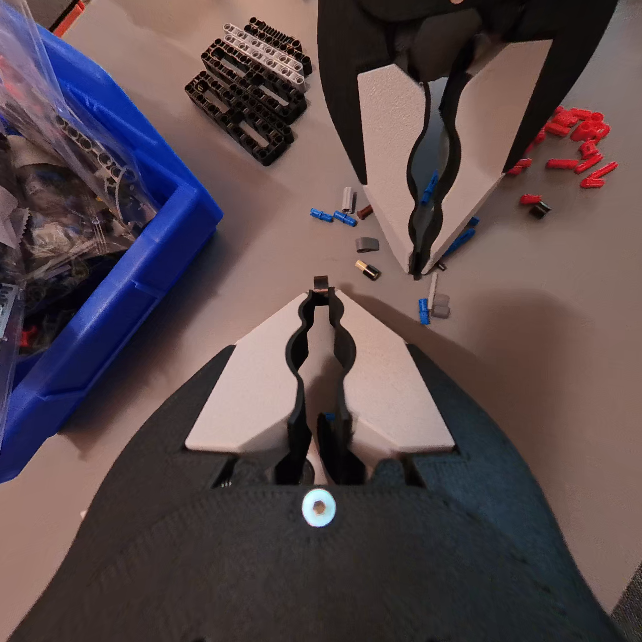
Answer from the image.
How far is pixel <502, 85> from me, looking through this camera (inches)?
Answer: about 3.8 in
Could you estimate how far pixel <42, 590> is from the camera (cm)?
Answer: about 17.3 cm
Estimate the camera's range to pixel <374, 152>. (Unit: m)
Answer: about 0.118 m
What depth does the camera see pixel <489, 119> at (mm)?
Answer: about 103 mm
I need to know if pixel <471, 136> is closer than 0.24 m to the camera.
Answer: yep
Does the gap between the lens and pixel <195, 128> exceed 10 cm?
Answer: yep
